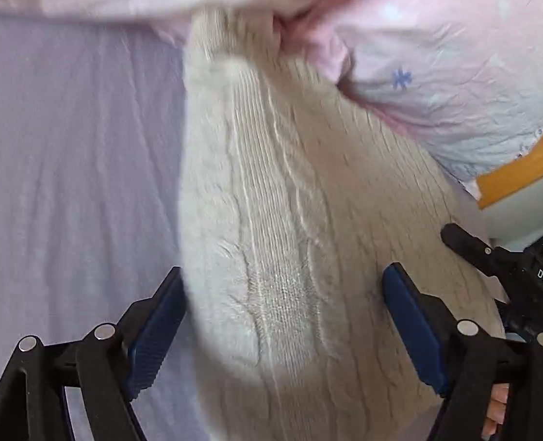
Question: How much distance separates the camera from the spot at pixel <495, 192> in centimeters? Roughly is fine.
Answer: ~142 cm

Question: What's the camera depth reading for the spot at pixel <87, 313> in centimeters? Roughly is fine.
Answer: ~10 cm

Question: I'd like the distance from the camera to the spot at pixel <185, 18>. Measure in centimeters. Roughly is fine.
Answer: ~15 cm

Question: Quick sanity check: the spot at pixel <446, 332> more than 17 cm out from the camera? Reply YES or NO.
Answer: NO

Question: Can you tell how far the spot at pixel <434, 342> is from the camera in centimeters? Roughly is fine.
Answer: ~7 cm

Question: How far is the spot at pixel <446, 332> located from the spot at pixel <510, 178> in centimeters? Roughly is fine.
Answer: ~186 cm

